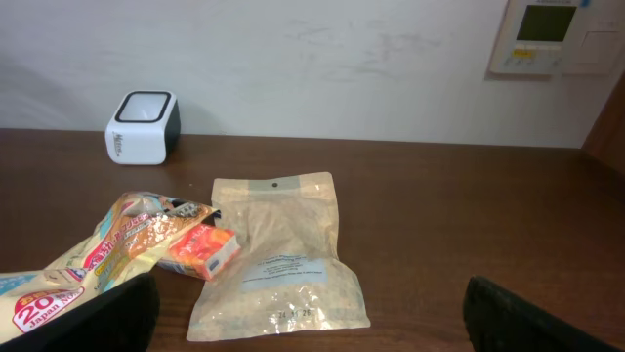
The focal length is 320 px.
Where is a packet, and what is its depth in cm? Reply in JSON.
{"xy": [200, 253], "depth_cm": 29.5}
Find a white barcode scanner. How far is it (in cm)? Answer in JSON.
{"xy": [142, 133], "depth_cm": 48.4}
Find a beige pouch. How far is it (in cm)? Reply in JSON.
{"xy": [285, 289], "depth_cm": 26.4}
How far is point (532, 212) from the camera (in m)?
0.433
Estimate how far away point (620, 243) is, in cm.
38.1
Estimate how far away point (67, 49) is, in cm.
55.6
